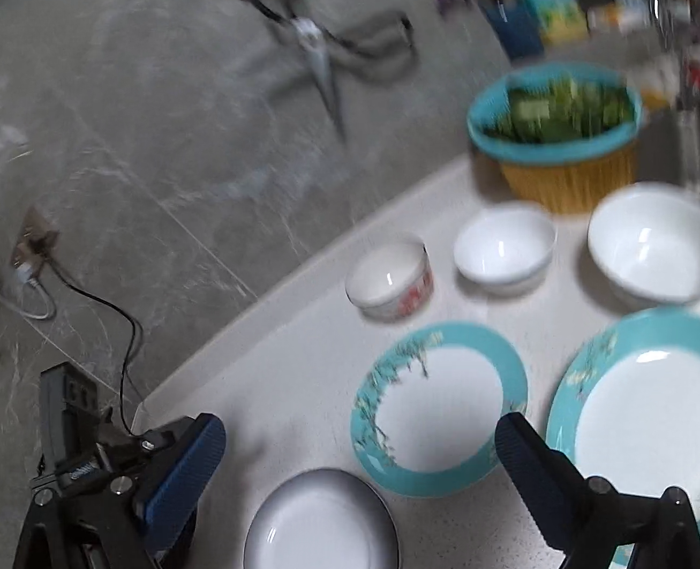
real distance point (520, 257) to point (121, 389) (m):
0.763
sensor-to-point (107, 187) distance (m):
0.384
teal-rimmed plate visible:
True.
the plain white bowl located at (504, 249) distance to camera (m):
0.349
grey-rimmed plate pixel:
(321, 552)
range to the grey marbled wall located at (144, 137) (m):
0.367
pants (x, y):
Not in frame.
